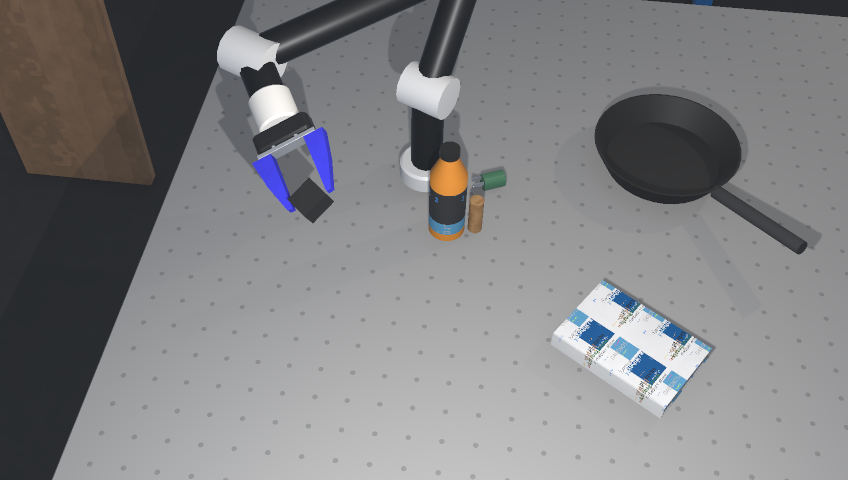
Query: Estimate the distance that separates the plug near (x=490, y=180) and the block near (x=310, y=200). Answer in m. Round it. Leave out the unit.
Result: 0.4
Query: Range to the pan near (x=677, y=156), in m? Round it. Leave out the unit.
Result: 1.6
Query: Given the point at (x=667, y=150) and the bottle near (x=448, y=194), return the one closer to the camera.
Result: bottle near (x=448, y=194)
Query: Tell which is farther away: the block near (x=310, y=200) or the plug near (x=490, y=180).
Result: plug
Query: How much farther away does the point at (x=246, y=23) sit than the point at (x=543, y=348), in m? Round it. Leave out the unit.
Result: 0.5
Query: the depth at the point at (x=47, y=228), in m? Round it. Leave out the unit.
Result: 2.6
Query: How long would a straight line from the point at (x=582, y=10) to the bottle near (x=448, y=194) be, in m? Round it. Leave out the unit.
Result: 0.7
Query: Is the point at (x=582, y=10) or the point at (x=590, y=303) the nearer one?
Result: point at (x=590, y=303)
